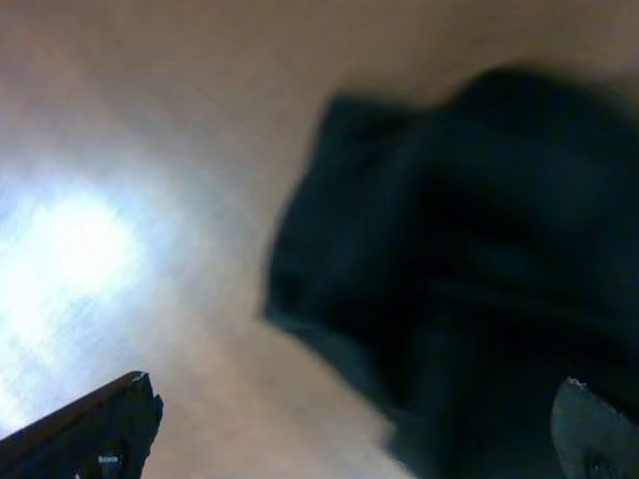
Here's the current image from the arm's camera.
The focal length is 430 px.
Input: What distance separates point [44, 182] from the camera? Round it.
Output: Maybe 13 in.
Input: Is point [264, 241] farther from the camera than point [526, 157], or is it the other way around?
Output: That's point [264, 241].
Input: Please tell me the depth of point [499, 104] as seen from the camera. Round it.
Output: Somewhere near 9 in.
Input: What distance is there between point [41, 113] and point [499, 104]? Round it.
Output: They're about 13 in apart.
